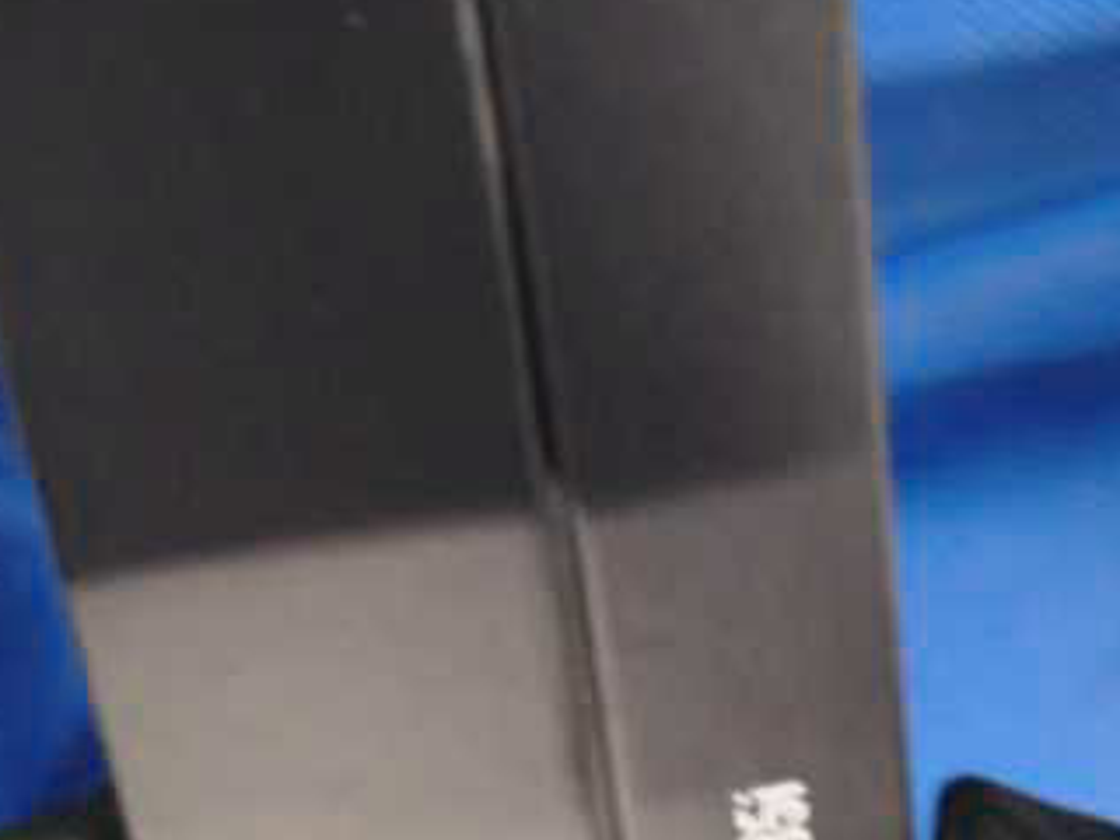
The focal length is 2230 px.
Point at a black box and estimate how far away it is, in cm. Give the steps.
Location: (470, 726)
Edges: (109, 745), (897, 684)
Size in the image = sqrt((897 - 109)^2 + (745 - 684)^2) = 790 px
Actual size: about 4.9 cm
Depth = focal length * actual size / size in the image = 2230 * 4.9 / 790 = 13.8 cm
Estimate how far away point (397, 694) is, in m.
0.14
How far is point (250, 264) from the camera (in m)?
0.12
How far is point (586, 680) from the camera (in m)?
0.14
